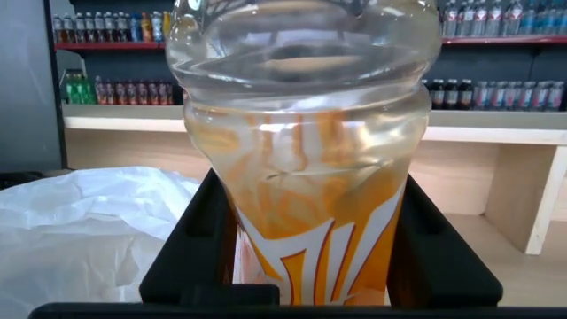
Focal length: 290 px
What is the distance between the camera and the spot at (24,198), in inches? 10.2
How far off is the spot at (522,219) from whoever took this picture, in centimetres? 40.1
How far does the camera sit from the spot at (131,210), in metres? 0.322
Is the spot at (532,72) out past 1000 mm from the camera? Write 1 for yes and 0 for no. 1
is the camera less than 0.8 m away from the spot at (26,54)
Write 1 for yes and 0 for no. 1
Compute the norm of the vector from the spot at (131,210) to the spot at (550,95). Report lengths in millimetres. 2005
